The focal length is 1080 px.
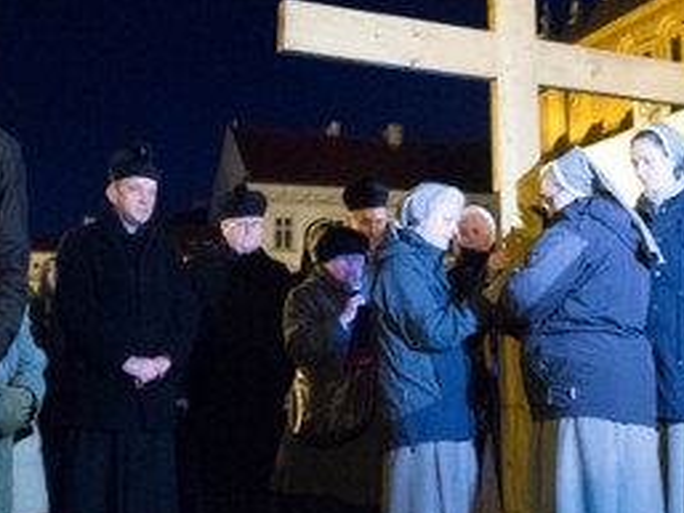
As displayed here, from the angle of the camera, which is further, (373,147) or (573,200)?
(373,147)

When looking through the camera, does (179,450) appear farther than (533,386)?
Yes

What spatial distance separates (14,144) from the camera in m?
3.93

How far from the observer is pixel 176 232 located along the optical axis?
51.9 metres

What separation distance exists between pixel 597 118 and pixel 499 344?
3765 cm

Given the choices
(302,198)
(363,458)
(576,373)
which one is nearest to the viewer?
(576,373)

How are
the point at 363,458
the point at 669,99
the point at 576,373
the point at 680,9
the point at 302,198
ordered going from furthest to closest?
the point at 302,198
the point at 680,9
the point at 669,99
the point at 363,458
the point at 576,373

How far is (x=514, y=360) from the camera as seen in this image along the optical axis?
16.1 feet

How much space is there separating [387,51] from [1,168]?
2.58 metres

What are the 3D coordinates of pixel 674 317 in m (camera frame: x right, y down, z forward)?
(1.53, 0.29, 4.84)

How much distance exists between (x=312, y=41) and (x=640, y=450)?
8.92 feet

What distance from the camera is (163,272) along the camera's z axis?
19.3 feet

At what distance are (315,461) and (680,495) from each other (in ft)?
6.33

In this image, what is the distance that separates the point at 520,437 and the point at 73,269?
2.40 metres

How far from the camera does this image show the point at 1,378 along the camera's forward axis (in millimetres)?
4598

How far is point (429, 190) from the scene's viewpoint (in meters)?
4.93

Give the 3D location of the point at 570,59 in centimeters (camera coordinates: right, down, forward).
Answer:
(137, -118, 630)

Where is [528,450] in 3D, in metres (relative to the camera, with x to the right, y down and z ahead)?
(0.83, 0.85, 4.79)

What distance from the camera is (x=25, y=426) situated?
4.74 meters

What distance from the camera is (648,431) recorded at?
4371 mm

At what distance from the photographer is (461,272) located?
684 cm

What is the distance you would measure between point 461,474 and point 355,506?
1113mm

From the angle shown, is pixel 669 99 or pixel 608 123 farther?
pixel 608 123
